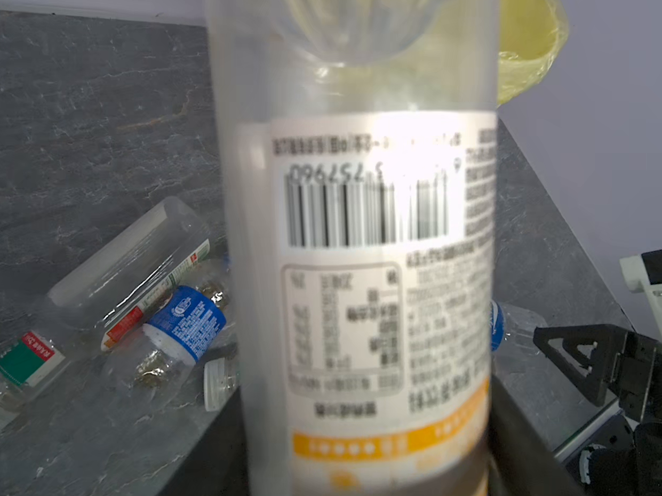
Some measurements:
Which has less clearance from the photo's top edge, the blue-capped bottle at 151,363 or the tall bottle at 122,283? the tall bottle
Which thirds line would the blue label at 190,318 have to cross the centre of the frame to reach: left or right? right
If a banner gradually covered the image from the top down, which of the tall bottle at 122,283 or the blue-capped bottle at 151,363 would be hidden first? the tall bottle
